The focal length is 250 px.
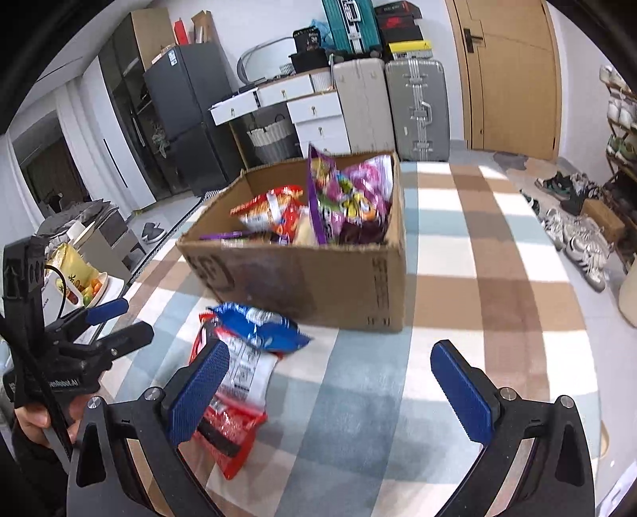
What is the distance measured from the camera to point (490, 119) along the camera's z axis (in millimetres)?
1583

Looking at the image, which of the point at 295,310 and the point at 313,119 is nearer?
the point at 295,310

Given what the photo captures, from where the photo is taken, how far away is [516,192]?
14.39 inches

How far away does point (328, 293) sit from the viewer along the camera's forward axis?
8.34 inches

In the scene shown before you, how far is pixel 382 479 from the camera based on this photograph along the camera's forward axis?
0.143m

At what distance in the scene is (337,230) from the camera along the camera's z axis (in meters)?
0.181

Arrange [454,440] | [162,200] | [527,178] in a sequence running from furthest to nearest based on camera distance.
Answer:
[162,200] > [527,178] > [454,440]

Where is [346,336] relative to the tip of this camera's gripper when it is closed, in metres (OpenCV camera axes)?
(0.016, 0.028, 0.122)

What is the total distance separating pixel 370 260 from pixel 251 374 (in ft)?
0.488

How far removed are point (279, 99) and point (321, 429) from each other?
2.061m

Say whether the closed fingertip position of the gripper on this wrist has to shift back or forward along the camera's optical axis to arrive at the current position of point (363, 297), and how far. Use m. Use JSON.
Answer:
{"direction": "forward", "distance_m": 0.073}

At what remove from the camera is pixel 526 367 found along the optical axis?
0.556 feet

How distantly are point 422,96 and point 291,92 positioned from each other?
96.9 centimetres

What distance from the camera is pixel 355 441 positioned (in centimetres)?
17.3

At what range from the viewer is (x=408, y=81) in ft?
3.984

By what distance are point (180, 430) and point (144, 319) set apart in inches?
15.66

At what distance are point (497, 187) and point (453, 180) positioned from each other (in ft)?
0.324

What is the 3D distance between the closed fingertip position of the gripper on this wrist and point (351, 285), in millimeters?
73

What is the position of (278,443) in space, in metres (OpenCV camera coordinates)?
(-0.047, 0.155, 0.182)

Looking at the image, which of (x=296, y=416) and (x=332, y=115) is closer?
(x=296, y=416)

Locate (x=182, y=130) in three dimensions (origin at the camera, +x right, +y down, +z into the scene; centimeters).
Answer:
(-150.8, -147.1, 182.1)

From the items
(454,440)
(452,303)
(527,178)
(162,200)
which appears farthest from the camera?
(162,200)

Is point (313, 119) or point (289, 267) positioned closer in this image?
point (289, 267)

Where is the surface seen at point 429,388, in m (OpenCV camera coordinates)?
(0.090, 0.103, 0.191)

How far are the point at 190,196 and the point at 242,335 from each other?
2.991 m

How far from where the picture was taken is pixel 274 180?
0.341 metres

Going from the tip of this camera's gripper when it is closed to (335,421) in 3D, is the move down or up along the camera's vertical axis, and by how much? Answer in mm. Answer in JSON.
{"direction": "down", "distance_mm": 95}
